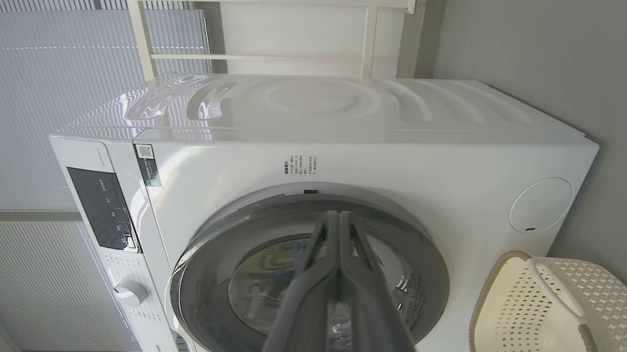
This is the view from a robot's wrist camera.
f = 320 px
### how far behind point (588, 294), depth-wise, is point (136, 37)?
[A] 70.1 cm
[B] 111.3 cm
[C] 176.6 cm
[A] 70.1 cm

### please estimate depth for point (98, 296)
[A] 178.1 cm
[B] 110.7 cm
[A] 178.1 cm

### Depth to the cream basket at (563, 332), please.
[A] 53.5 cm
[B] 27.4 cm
[A] 53.5 cm

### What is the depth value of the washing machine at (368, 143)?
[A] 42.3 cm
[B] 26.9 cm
[A] 42.3 cm

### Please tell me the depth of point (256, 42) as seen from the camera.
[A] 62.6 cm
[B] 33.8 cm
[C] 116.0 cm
[C] 116.0 cm

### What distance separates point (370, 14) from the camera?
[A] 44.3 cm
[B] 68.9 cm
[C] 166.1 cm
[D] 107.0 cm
[D] 107.0 cm

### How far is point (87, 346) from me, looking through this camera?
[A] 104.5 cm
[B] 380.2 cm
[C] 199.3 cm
[C] 199.3 cm

